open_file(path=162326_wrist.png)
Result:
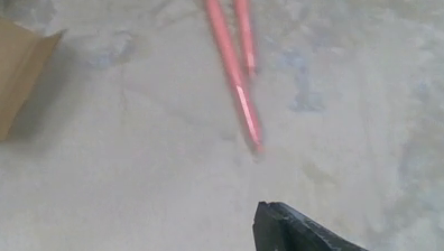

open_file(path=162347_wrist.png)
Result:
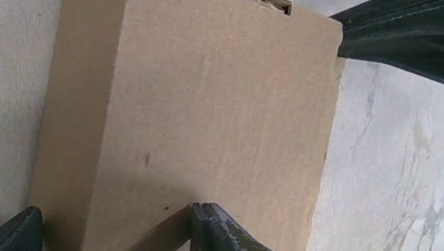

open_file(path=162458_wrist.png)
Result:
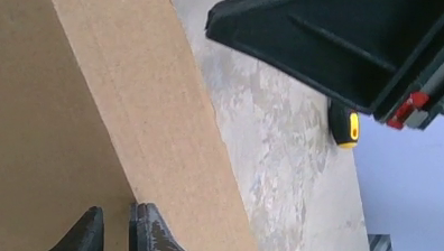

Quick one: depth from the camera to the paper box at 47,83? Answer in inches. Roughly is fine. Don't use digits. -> five inches
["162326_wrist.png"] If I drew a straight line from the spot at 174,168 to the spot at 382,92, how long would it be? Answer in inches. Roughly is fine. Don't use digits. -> eight inches
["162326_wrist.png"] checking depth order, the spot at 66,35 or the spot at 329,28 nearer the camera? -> the spot at 66,35
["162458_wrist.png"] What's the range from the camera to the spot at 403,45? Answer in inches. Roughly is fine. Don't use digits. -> eight inches
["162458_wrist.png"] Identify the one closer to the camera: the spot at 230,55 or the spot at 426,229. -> the spot at 230,55
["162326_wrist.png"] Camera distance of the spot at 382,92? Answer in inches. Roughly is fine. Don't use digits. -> seventeen inches
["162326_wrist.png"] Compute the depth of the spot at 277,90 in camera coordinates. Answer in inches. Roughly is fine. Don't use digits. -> sixteen inches
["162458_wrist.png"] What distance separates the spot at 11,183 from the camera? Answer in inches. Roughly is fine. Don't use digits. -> seven inches
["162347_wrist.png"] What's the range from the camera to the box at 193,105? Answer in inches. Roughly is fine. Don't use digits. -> six inches
